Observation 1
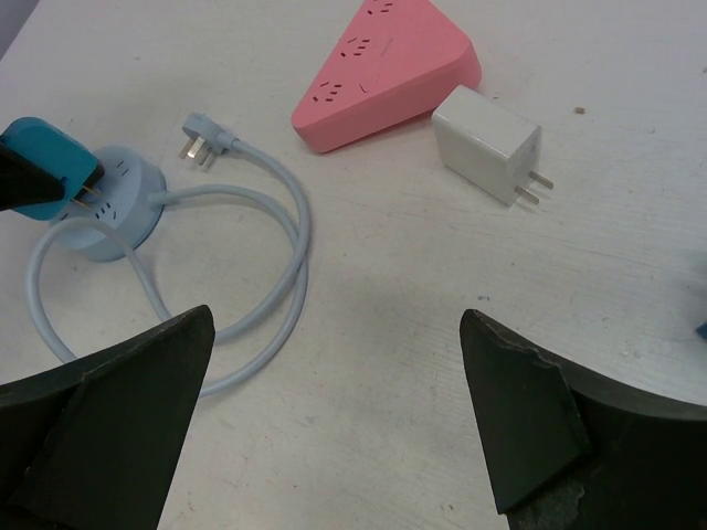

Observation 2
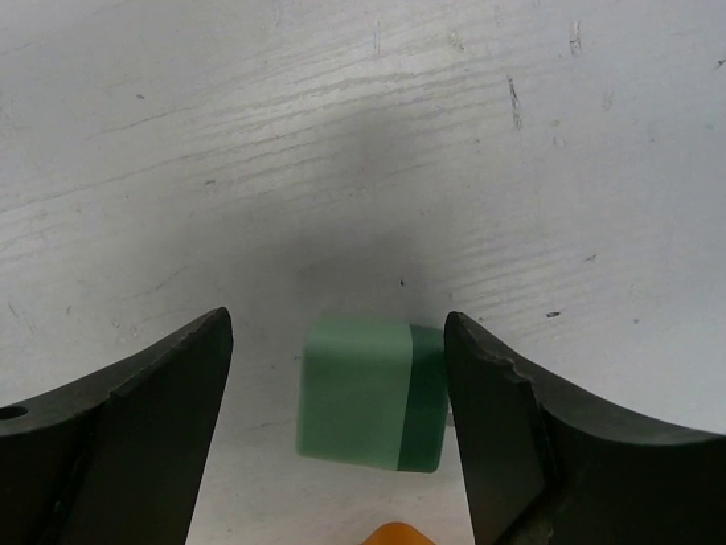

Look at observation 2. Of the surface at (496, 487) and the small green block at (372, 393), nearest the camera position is the surface at (496, 487).
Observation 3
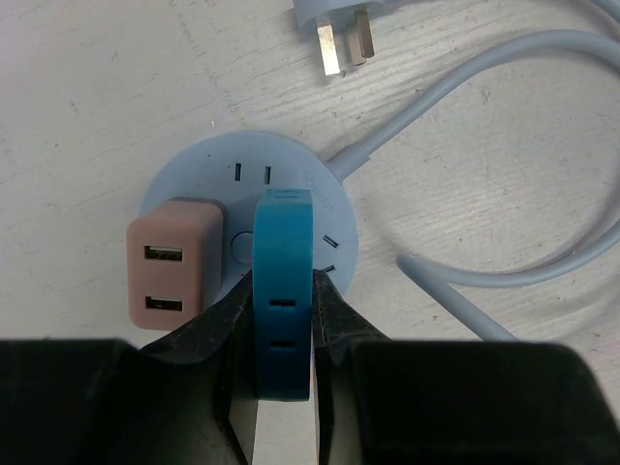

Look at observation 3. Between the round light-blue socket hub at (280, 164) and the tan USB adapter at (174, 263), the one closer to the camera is the tan USB adapter.
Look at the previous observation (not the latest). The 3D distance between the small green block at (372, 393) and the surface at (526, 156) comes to 0.086 m.
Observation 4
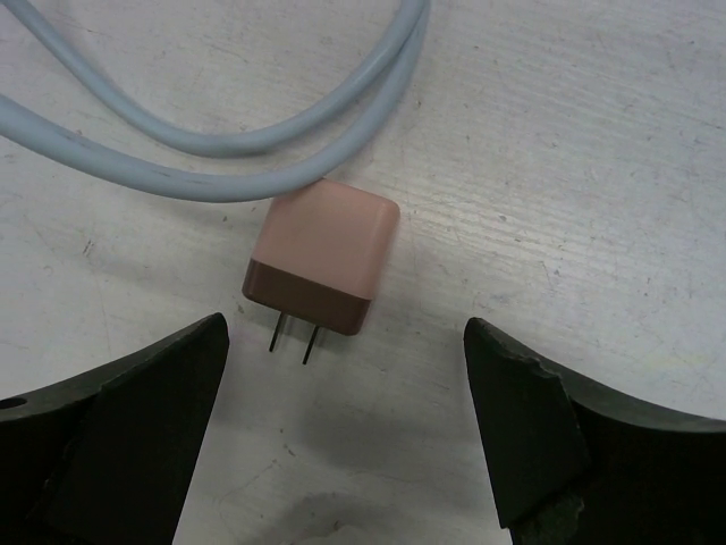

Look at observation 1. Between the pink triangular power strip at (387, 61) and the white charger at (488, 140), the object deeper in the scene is the pink triangular power strip.
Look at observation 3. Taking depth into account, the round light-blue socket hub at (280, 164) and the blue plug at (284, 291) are 0.074 m apart.
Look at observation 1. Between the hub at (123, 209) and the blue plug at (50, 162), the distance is 0.059 m.
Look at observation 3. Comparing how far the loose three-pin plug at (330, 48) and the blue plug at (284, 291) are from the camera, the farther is the loose three-pin plug.
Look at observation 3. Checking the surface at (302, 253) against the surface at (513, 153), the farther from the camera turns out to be the surface at (513, 153).
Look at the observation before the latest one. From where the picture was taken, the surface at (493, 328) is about 0.209 m away.
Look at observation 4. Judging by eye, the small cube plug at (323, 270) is 0.141 m from the camera.
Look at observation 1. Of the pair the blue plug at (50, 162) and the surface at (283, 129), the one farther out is the surface at (283, 129).
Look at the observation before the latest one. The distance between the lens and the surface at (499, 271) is 0.206 m.
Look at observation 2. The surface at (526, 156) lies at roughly 0.160 m from the camera.
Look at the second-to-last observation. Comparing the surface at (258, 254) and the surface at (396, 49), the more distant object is the surface at (396, 49).
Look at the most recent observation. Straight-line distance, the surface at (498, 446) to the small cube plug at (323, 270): 0.071 m.
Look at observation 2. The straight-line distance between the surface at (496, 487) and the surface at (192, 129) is 0.130 m.
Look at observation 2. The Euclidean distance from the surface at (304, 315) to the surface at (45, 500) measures 0.112 m.
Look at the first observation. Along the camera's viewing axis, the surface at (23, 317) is 0.387 m out.
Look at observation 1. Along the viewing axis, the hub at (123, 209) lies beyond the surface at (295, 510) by 0.096 m.
